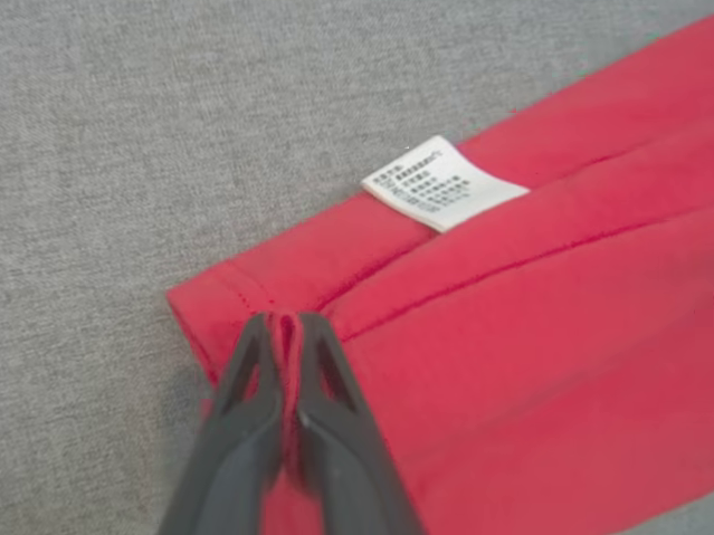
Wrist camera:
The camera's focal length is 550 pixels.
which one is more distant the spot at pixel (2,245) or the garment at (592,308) That would be the garment at (592,308).
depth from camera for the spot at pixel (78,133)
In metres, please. About 0.137 m.
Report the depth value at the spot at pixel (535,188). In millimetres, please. That's 155 mm.
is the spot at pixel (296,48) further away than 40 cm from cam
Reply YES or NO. NO
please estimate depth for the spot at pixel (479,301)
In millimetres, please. Estimated at 139 mm.
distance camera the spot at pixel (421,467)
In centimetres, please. That's 13.7 cm.
